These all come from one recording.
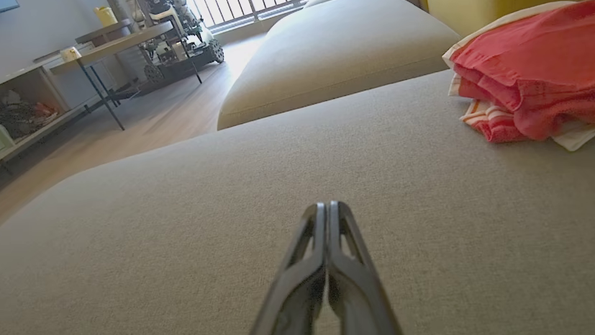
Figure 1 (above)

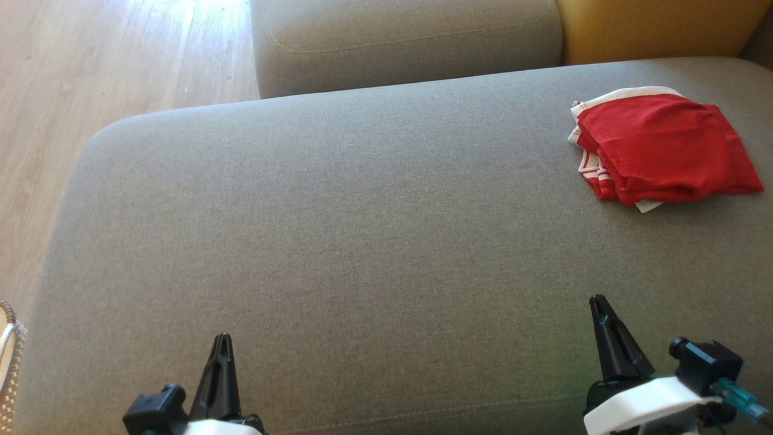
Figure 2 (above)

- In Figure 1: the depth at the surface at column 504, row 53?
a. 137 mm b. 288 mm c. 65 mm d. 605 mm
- b. 288 mm
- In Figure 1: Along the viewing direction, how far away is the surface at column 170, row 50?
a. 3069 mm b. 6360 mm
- a. 3069 mm
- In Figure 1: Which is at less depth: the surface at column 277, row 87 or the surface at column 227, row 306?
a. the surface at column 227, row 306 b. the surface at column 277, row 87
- a. the surface at column 227, row 306
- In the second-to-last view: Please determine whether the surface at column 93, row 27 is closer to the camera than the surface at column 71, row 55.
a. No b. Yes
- a. No
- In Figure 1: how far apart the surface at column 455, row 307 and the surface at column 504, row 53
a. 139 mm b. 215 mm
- b. 215 mm
